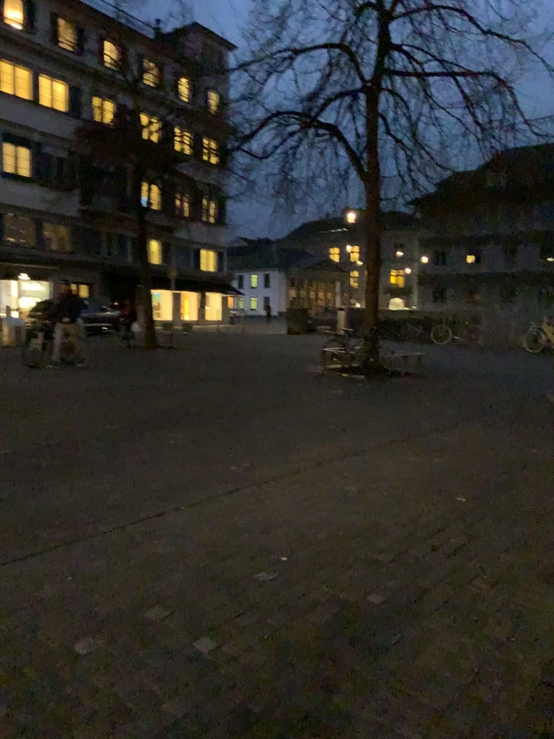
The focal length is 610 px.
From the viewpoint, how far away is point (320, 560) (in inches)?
126

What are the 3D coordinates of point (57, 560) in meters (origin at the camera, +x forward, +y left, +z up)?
(3.08, 1.10, -1.00)

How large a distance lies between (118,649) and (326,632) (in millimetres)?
818

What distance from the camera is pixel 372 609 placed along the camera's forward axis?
2.69 m

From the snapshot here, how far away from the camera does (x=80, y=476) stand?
4551 mm

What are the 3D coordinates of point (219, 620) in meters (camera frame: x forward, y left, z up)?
(2.54, 0.24, -1.08)

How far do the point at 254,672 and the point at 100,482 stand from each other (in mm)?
2550

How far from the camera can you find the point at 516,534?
3662 millimetres

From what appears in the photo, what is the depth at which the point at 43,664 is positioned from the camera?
2.20 m

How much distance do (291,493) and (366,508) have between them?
57 centimetres

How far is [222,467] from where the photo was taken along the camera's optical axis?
5.00 meters

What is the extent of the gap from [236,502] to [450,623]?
184 cm

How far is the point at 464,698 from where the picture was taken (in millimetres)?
2094

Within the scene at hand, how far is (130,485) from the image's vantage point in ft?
14.4

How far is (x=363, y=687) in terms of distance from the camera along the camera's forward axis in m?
2.13

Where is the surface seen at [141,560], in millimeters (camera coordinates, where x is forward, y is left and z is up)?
(3113, 685, -1011)
